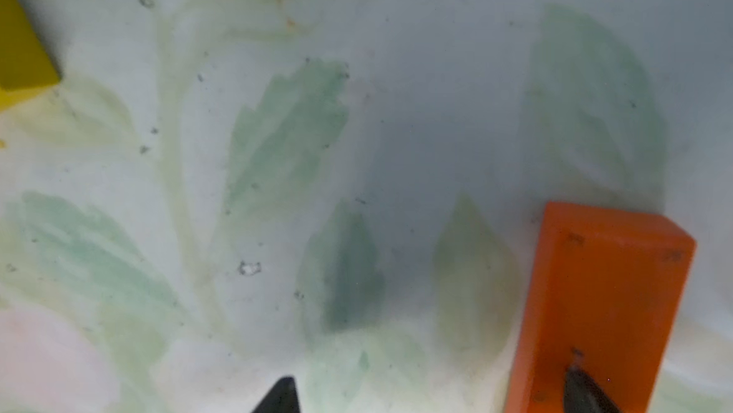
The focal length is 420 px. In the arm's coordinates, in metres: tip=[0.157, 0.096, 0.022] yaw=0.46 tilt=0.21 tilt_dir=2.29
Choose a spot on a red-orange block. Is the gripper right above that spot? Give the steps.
Red-orange block: at (593, 314)
Going straight down, the gripper lands at: (423, 344)
Gap right in the picture ~ 0.036 m
Gap up in the picture ~ 0.019 m
Picture right, in the arm's axes = (cos(yaw), sin(yaw)) = (cos(0.46), sin(0.46)) = (0.896, 0.444)
Picture up, in the arm's axes = (-sin(yaw), cos(yaw)) = (-0.444, 0.896)
Move = gap right * picture right + gap up * picture up = 0.036 * (0.896, 0.444) + 0.019 * (-0.444, 0.896) = (0.024, 0.033) m
New position = tip + move = (0.157, 0.096) + (0.024, 0.033) = (0.181, 0.129) m
Distance to move = sqrt(0.024**2 + 0.033**2) = 0.041 m
Lined up (within 0.02 m)? 0.041 >= 0.02, so no
